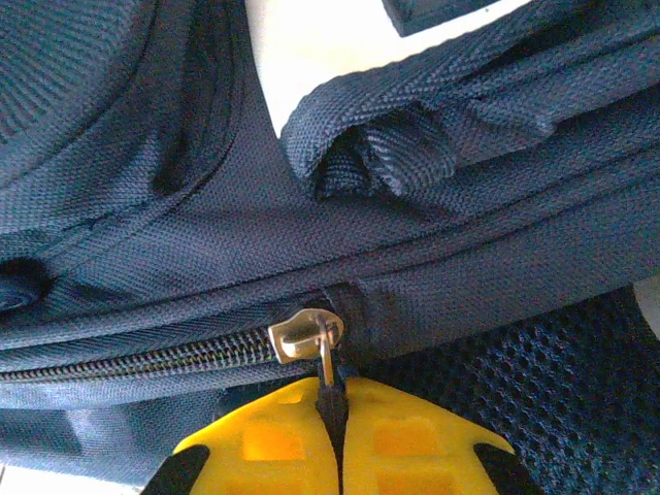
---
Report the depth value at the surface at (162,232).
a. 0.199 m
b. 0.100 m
b.
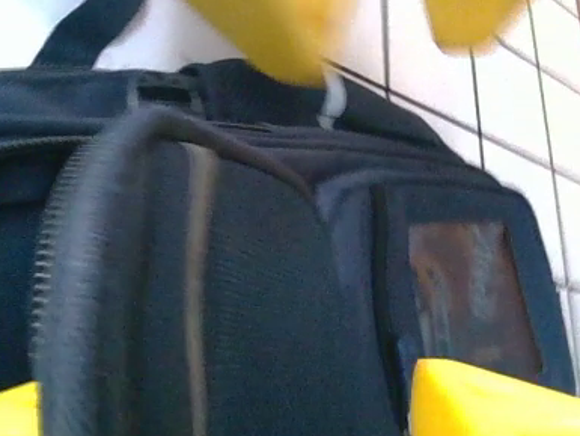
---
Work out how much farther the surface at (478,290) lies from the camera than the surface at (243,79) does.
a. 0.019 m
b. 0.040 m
b.
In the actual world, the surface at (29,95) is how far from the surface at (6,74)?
0.010 m
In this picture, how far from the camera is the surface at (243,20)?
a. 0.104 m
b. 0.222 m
a.
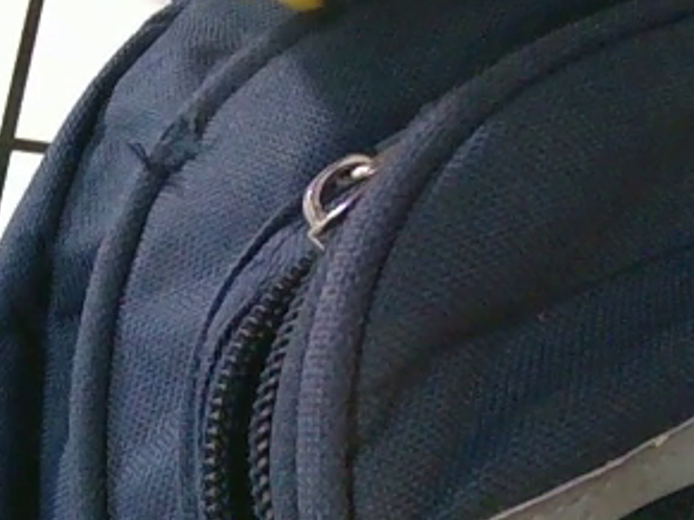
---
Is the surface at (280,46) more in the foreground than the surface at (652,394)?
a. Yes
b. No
b.
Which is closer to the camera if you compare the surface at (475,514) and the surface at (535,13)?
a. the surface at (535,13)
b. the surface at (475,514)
b.
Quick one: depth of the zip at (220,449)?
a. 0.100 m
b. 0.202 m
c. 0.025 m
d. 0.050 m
a.
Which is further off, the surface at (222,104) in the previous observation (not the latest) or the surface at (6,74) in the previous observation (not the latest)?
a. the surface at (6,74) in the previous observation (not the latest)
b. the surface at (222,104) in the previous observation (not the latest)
b.
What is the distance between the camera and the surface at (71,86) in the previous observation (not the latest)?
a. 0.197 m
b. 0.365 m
a.
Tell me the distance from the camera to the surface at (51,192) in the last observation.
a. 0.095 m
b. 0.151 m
b.
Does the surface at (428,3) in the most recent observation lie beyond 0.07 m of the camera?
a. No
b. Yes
b.
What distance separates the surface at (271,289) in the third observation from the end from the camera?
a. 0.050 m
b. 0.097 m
b.
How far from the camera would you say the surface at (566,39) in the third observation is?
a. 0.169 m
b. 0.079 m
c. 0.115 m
c.
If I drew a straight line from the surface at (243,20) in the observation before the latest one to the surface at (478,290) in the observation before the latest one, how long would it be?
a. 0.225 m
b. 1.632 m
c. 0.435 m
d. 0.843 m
a.
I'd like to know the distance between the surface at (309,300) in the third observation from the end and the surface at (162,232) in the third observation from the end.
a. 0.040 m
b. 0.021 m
a.
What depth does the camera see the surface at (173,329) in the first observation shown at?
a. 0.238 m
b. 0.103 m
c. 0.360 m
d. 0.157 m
b.
